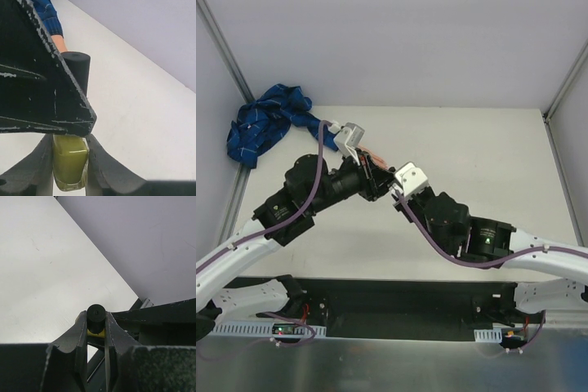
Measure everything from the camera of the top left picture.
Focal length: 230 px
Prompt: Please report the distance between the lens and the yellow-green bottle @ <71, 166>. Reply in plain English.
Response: The range from the camera to the yellow-green bottle @ <71, 166> is 111 mm.

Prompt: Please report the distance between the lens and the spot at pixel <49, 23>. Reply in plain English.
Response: The range from the camera to the spot at pixel <49, 23> is 603 mm.

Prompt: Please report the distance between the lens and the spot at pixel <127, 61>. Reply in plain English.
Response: The range from the camera to the spot at pixel <127, 61> is 712 mm.

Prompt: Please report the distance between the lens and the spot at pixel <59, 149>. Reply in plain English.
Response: The range from the camera to the spot at pixel <59, 149> is 109 mm.

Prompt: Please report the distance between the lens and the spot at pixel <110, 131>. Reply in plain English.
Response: The range from the camera to the spot at pixel <110, 131> is 548 mm.

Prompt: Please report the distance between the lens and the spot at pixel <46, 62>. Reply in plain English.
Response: The range from the camera to the spot at pixel <46, 62> is 91 mm.

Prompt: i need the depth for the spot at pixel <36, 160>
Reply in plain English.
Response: The distance between the lens and the spot at pixel <36, 160> is 93 mm.

